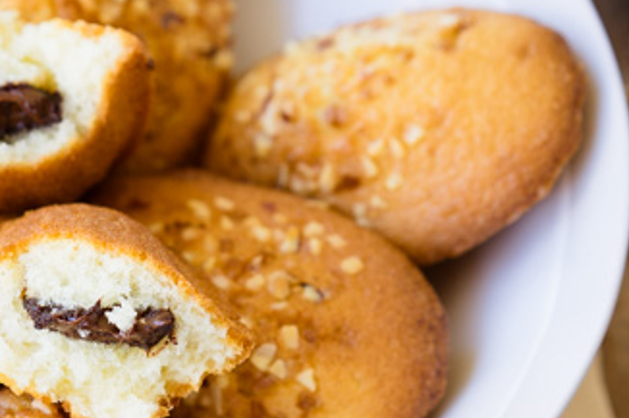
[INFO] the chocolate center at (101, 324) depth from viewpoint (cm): 29.6
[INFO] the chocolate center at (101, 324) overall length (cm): 2.2
